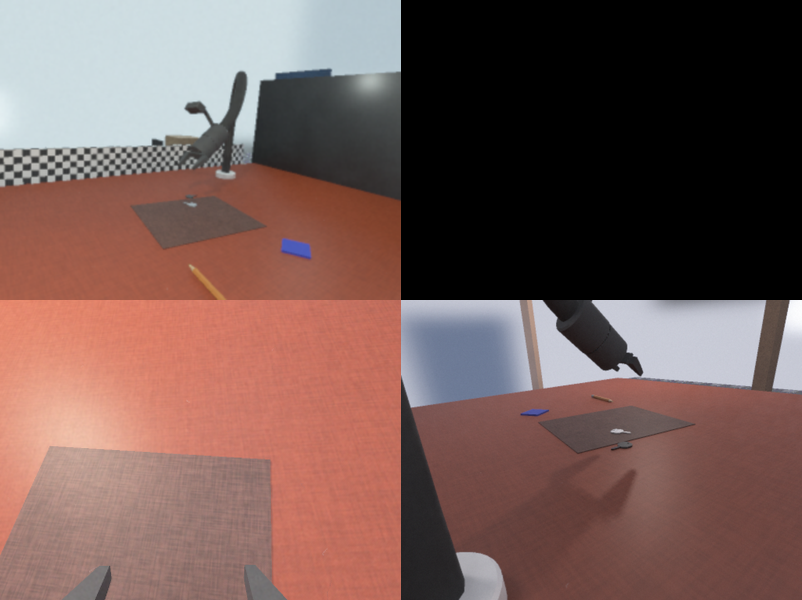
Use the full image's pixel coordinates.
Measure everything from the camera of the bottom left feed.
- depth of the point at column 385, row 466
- 30.7 cm
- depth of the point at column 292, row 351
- 40.4 cm
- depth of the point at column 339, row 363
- 38.6 cm
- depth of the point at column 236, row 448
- 33.0 cm
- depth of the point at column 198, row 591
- 25.7 cm
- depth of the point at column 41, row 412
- 38.0 cm
